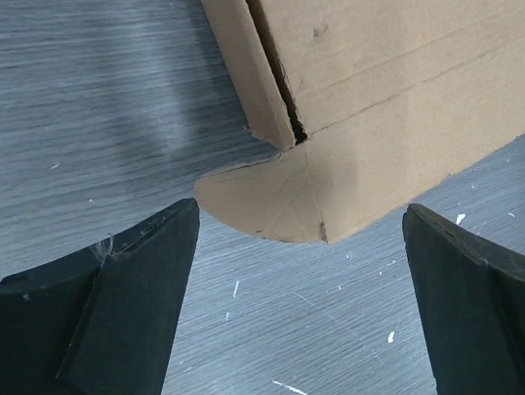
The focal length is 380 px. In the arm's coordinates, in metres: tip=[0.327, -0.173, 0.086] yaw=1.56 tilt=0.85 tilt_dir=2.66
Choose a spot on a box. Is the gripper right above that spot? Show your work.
Box: pixel (392, 53)
Going straight down, the gripper lands at: (279, 196)
Error right in the picture ≈ 0.051 m
Error up in the picture ≈ 0.063 m
Picture right, in the arm's axes = (cos(yaw), sin(yaw)) = (cos(1.56), sin(1.56)) = (0.011, 1.000)
Picture up, in the arm's axes = (-sin(yaw), cos(yaw)) = (-1.000, 0.011)
Move = error right × picture right + error up × picture up = 0.051 × (0.011, 1.000) + 0.063 × (-1.000, 0.011) = (-0.062, 0.052) m
Target = tip + move = (0.327, -0.173) + (-0.062, 0.052) = (0.265, -0.121) m
Distance to move = √((-0.062)² + 0.052²) = 0.081 m
Lined up (within 0.02 m)? 0.081 ≥ 0.02, so no
